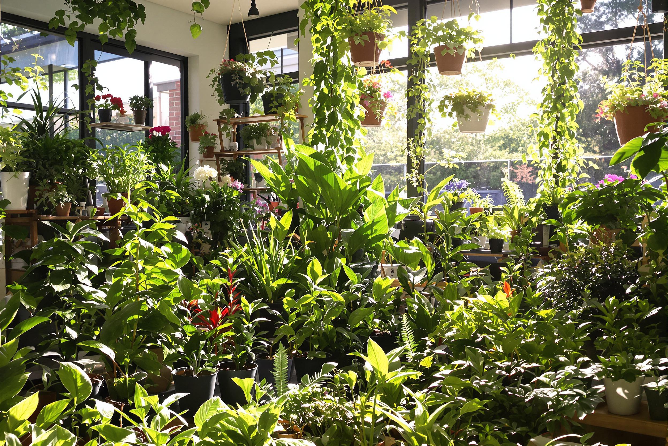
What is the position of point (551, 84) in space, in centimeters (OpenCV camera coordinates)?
(120, -76, 274)

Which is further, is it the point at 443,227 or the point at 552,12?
the point at 552,12

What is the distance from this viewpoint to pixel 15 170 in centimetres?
308

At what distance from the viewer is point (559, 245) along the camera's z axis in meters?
2.60

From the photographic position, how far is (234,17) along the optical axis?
6523mm

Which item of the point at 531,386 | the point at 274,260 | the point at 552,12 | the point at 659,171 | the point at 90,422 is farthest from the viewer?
the point at 552,12

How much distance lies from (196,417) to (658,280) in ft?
3.63

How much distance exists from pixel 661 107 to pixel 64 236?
2916 mm

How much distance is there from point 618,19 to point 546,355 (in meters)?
3.94

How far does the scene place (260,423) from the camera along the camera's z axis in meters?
0.67

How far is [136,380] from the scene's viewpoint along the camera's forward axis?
1.09 metres

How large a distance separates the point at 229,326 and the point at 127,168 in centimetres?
281

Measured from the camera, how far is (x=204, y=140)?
18.4 ft

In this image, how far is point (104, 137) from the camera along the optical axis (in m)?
5.78

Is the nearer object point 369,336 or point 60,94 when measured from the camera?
point 369,336

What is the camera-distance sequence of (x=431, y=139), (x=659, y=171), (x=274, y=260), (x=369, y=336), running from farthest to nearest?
(x=431, y=139), (x=274, y=260), (x=369, y=336), (x=659, y=171)

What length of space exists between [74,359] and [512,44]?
4.27m

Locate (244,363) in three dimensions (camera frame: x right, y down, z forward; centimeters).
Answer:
(-24, 37, 133)

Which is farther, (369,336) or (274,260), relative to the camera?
(274,260)

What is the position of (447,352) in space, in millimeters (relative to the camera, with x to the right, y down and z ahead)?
(278, 318, 1226)

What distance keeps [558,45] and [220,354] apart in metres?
2.44

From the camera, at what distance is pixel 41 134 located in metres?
3.20

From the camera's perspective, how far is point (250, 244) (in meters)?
2.33
